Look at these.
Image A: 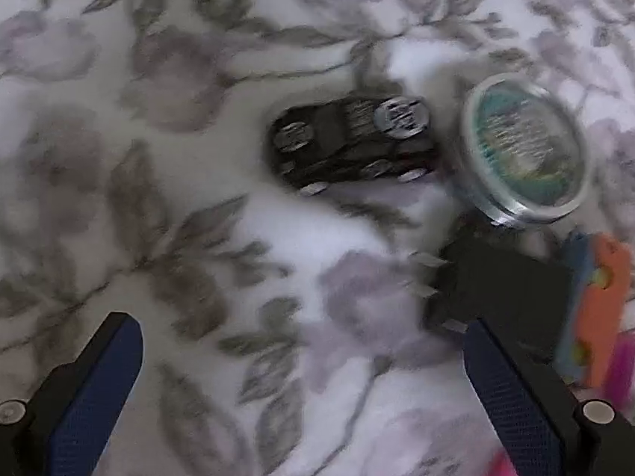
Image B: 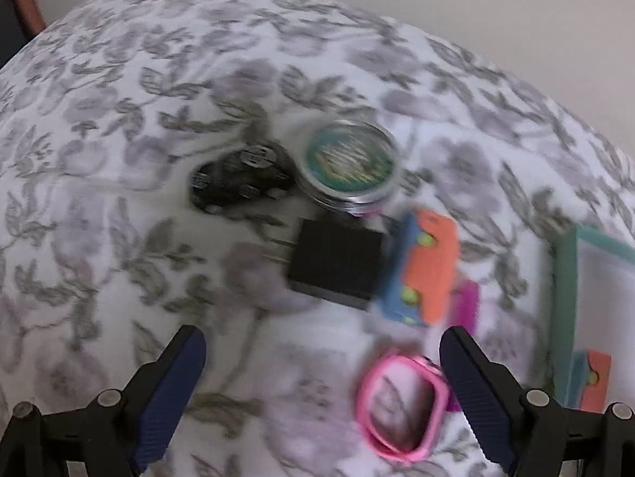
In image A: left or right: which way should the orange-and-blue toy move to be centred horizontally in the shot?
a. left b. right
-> a
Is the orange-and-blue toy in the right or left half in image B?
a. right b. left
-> a
